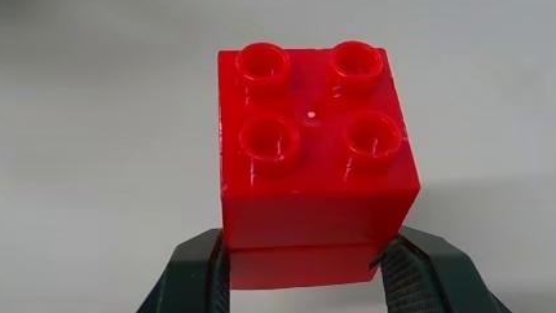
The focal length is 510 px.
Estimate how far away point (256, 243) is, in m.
0.091
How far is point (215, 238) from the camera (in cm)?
9.3
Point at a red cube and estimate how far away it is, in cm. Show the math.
Pixel: (317, 157)
Opposite edges: (221, 166), (413, 160)
Apparent span = sqrt((413 - 221)^2 + (166 - 160)^2) = 192 px
Physical span ≈ 3.0 cm
Distance from the camera = focal length * physical span / apparent span = 510 * 3.0 / 192 = 8.0 cm
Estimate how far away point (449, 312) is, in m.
0.067
